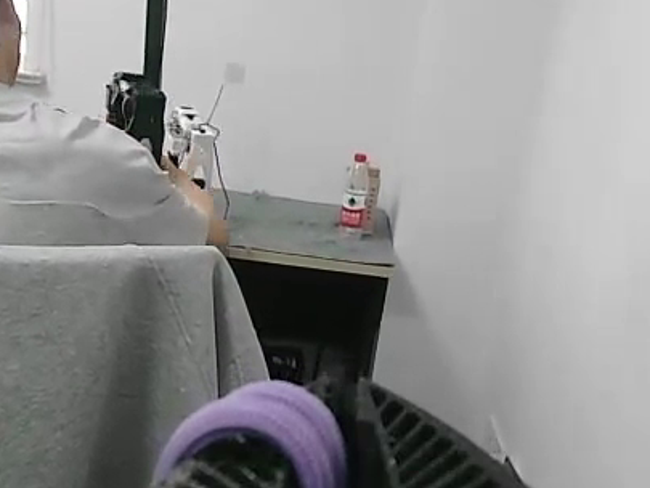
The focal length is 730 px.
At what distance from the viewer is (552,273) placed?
1.326 m

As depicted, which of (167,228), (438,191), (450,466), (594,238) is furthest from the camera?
(438,191)

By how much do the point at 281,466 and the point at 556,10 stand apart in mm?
1548

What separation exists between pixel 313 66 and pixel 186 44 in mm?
339

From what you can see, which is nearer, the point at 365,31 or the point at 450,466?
the point at 450,466

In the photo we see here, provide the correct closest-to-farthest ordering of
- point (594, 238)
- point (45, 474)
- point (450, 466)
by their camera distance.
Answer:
point (450, 466) → point (45, 474) → point (594, 238)

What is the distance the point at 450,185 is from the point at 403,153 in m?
0.219

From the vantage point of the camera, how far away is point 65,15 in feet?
6.503

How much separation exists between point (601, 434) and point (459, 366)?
684 mm

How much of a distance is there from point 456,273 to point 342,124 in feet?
1.753

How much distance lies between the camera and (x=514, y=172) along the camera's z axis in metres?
1.622

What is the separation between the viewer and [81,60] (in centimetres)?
201.2

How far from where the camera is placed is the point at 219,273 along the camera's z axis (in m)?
0.751

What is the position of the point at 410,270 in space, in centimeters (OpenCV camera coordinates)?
(20.2, 6.3, 171.2)

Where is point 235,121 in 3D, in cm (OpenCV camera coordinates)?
(-24.2, -33.3, 200.6)

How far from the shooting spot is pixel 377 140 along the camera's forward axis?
1.930 m

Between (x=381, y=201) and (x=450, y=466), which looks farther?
(x=381, y=201)

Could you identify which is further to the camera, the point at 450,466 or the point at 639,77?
the point at 639,77

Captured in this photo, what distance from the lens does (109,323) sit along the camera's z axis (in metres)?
0.705

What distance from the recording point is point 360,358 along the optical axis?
6.194ft

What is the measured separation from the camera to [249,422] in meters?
0.110

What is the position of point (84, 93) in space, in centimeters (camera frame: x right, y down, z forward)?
(-64.6, -40.4, 203.4)

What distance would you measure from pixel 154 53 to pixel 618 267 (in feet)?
3.072
